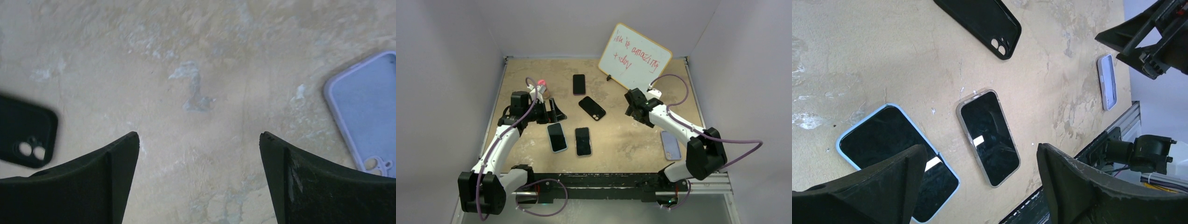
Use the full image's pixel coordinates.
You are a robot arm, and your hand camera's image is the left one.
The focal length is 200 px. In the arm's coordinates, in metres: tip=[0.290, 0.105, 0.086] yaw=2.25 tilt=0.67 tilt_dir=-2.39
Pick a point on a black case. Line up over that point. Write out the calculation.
Black case: at (25, 137)
Spot straight below the gripper: (204, 113)
Gap right in the image ≈ -0.209 m
Gap up in the image ≈ -0.028 m
Image right, in the arm's axes = (cos(yaw), sin(yaw)) = (cos(2.25), sin(2.25)) = (-0.628, 0.778)
Image up, in the arm's axes = (-sin(yaw), cos(yaw)) = (-0.778, -0.628)
Move = gap right · image right + gap up · image up = -0.209 · (-0.628, 0.778) + (-0.028) · (-0.778, -0.628) = (0.153, -0.145) m
Goal = tip + move = (0.290, 0.105) + (0.153, -0.145) = (0.443, -0.040) m
Distance to move = √(0.153² + (-0.145)²) = 0.211 m
Already lined up (within 0.02 m)? 0.211 ≥ 0.02, so no
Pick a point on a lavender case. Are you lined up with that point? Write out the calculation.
Lavender case: at (368, 107)
Spot straight below the gripper: (204, 113)
Gap right in the image ≈ 0.177 m
Gap up in the image ≈ 0.007 m
Image right, in the arm's axes = (cos(yaw), sin(yaw)) = (cos(2.25), sin(2.25)) = (-0.628, 0.778)
Image up, in the arm's axes = (-sin(yaw), cos(yaw)) = (-0.778, -0.628)
Move = gap right · image right + gap up · image up = 0.177 · (-0.628, 0.778) + 0.007 · (-0.778, -0.628) = (-0.117, 0.133) m
Goal = tip + move = (0.290, 0.105) + (-0.117, 0.133) = (0.173, 0.238) m
Distance to move = √((-0.117)² + 0.133²) = 0.177 m
Lined up (within 0.02 m)? 0.177 ≥ 0.02, so no
